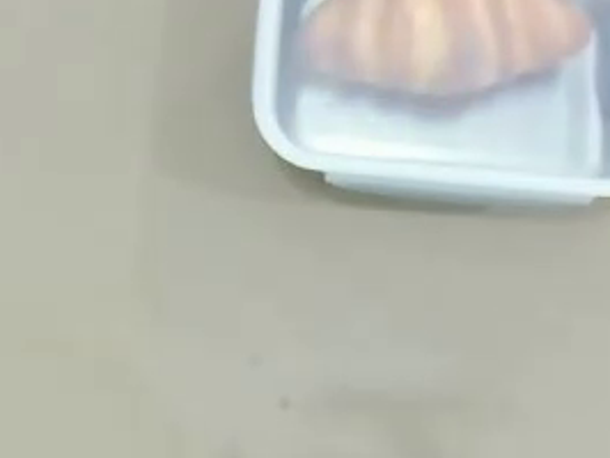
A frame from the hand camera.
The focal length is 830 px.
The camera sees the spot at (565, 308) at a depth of 41.3 cm.
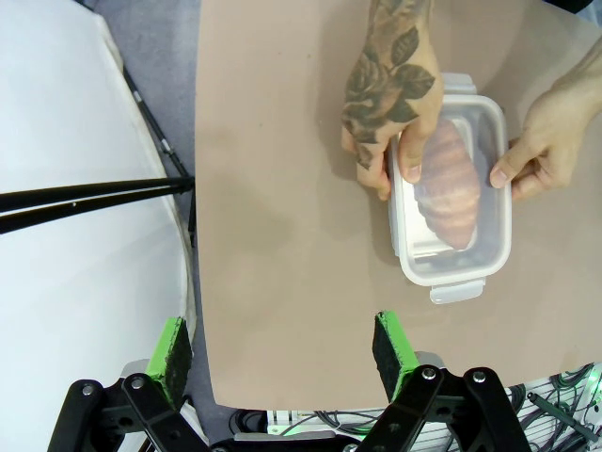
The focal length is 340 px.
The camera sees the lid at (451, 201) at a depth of 32.7 cm.
